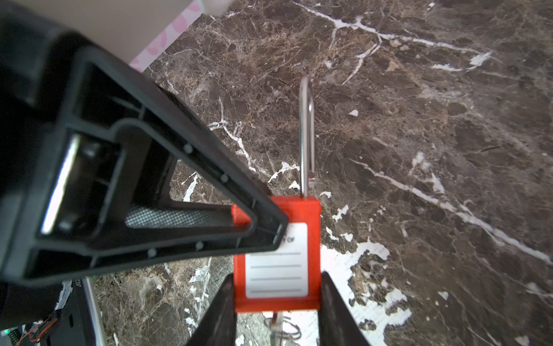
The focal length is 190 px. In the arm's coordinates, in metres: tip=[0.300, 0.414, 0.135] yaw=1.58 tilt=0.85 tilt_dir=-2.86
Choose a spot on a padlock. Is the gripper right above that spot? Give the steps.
Padlock: at (277, 278)
Spot straight below the gripper: (272, 284)
Gap right in the image ≈ 0.006 m
Gap up in the image ≈ 0.004 m
Image right, in the arm's axes = (cos(yaw), sin(yaw)) = (cos(1.58), sin(1.58)) = (-0.009, 1.000)
Image up, in the arm's axes = (-sin(yaw), cos(yaw)) = (-1.000, -0.009)
Move = gap right × image right + gap up × image up = 0.006 × (-0.009, 1.000) + 0.004 × (-1.000, -0.009) = (-0.004, 0.006) m
New position = tip + move = (0.300, 0.414) + (-0.004, 0.006) = (0.296, 0.420) m
Distance to move = √((-0.004)² + 0.006²) = 0.007 m
Lined up (within 0.02 m)? 0.007 < 0.02, so yes
